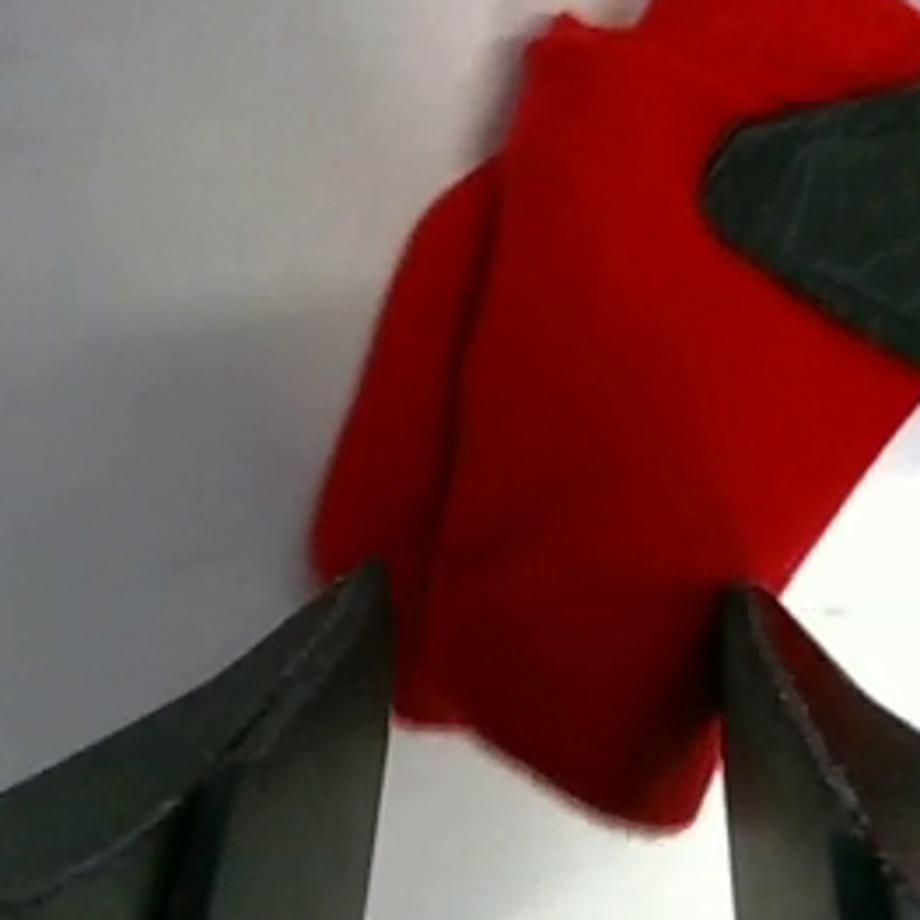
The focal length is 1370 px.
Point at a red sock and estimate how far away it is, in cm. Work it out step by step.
Position in the image: (659, 435)
Endpoints: (425, 228), (865, 466)
Span in the image = √((865 - 425)² + (466 - 228)²) = 500 px
Actual span ≈ 5.8 cm
Distance from the camera = focal length × actual span / span in the image = 1370 × 5.8 / 500 = 15.9 cm
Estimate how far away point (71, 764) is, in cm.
9.2
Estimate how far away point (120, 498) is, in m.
0.143
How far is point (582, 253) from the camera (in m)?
0.148
